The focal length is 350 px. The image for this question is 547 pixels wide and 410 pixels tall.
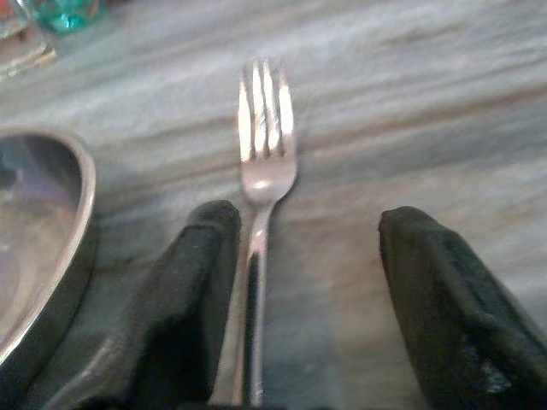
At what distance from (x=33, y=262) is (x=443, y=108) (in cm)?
17.7

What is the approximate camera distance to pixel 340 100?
0.17 metres

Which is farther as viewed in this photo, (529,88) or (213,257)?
(529,88)

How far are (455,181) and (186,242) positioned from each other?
0.09 metres

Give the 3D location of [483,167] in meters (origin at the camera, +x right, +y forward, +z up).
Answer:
(0.074, 0.121, 0.012)

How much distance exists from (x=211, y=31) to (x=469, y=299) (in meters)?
0.27

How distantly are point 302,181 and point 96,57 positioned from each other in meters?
0.25

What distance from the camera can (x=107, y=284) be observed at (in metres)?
0.12

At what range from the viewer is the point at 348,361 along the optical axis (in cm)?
8.9

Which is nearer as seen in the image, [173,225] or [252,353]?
[252,353]

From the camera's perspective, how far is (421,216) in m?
0.10

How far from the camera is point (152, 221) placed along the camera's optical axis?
0.458 feet

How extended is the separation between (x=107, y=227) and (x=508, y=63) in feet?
0.62

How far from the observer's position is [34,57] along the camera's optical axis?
304 millimetres

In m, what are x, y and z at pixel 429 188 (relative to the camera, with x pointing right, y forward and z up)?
(0.054, 0.120, 0.004)

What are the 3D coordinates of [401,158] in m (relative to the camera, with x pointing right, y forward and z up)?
(0.049, 0.132, 0.016)

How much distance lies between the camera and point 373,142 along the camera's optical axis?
142 millimetres

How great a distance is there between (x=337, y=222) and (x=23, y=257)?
12.5cm

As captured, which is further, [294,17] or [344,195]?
[294,17]

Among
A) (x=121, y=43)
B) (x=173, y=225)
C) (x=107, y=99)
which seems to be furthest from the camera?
(x=121, y=43)

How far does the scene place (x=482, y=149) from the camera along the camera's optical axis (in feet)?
0.41

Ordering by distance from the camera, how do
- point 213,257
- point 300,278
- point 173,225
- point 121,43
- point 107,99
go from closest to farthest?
point 213,257 < point 300,278 < point 173,225 < point 107,99 < point 121,43

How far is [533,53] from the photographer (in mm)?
157
